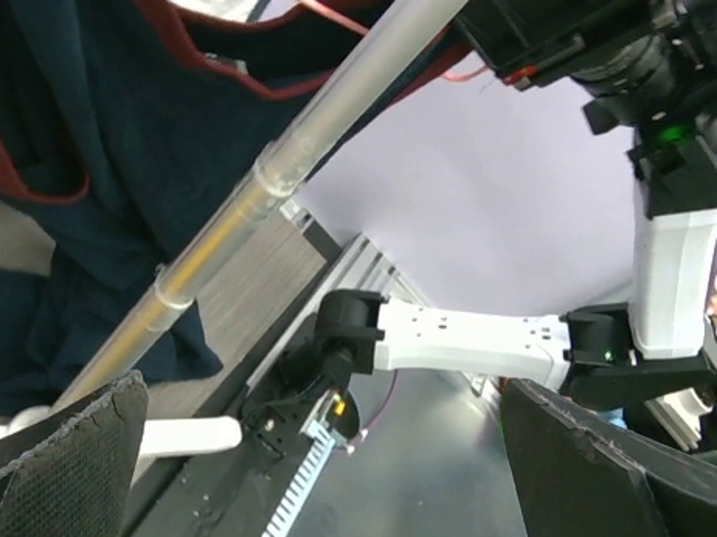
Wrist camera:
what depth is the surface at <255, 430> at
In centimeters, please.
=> 64cm
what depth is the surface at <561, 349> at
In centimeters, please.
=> 60cm
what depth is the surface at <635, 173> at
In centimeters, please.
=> 46cm
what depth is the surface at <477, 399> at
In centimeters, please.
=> 95cm
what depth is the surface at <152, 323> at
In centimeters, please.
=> 34cm
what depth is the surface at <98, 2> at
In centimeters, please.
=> 32cm
